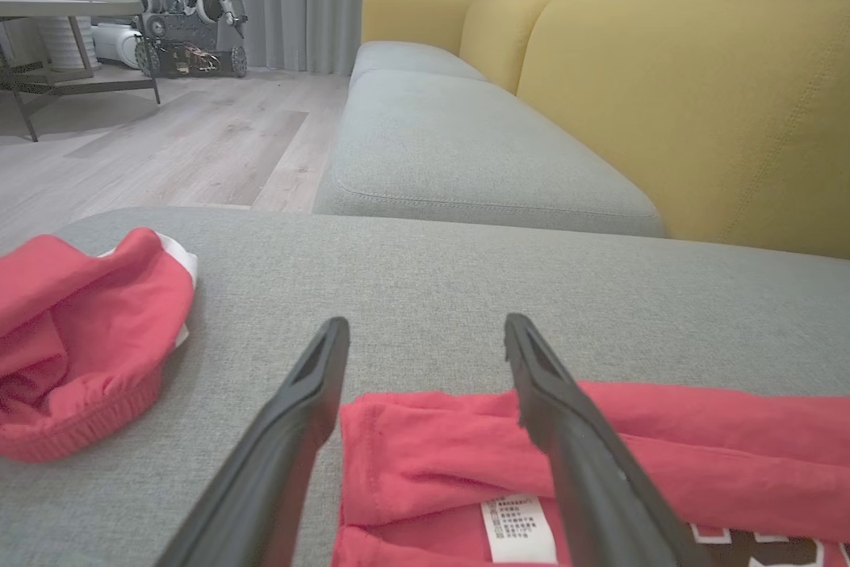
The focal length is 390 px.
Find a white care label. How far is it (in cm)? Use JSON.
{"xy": [519, 531], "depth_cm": 16.0}
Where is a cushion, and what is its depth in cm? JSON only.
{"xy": [663, 311], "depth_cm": 30.7}
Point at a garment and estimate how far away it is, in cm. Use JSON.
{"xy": [46, 327], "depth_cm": 18.7}
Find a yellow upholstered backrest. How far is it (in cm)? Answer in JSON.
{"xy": [749, 93], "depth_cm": 54.6}
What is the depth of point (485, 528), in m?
0.161
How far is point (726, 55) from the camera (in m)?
0.585
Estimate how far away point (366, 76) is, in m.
1.329
